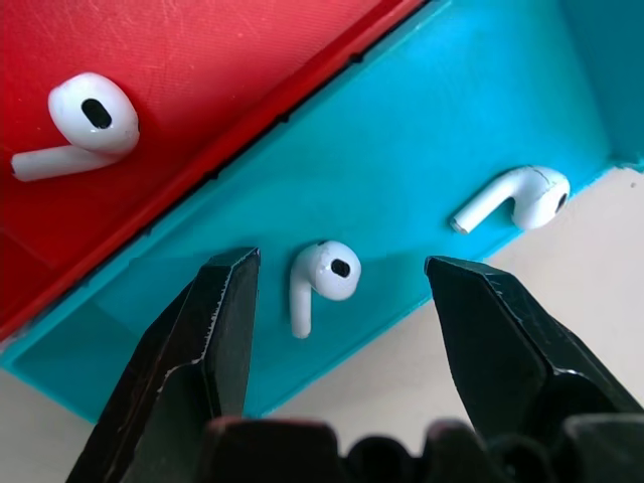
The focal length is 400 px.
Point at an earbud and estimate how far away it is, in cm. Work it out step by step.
Pixel: (93, 113)
Endpoints: (63, 83), (80, 171)
Apparent span = √((80 - 63)² + (171 - 83)²) = 90 px
True span ≈ 1.8 cm
Depth = focal length × true span / apparent span = 400 × 1.8 / 90 = 8.0 cm
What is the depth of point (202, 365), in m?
0.060
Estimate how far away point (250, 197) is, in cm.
9.2
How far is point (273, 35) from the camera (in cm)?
8.4
